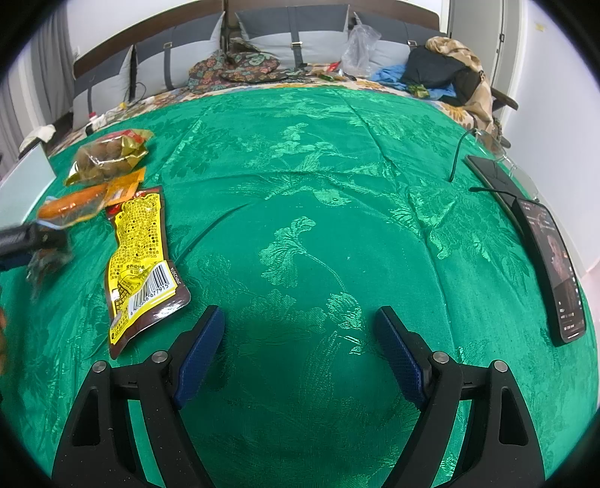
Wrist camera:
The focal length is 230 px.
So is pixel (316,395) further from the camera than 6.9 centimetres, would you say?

Yes

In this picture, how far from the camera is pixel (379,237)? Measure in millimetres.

Approx. 156 millimetres

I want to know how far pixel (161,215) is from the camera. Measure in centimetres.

Approx. 16.1 centimetres

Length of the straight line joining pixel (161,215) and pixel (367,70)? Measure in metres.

Approx. 1.178 metres

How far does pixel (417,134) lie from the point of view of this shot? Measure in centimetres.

Approx. 27.4 centimetres

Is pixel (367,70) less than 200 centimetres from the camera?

Yes

